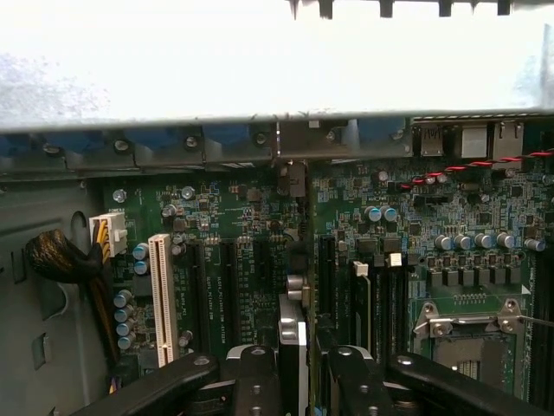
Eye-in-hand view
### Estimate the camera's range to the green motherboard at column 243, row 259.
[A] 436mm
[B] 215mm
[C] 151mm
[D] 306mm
[B]

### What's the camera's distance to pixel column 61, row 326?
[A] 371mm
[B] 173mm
[B]

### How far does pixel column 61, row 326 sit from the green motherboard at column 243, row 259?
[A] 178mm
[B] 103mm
[B]

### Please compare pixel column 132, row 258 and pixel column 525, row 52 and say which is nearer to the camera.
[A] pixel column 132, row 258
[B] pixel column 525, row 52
[B]

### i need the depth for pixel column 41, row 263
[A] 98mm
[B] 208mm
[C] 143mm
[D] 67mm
[C]

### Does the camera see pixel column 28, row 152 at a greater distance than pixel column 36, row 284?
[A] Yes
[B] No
[B]

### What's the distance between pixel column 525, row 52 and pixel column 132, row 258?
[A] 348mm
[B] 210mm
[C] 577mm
[B]

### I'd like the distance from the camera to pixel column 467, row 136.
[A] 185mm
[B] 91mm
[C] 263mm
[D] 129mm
[A]

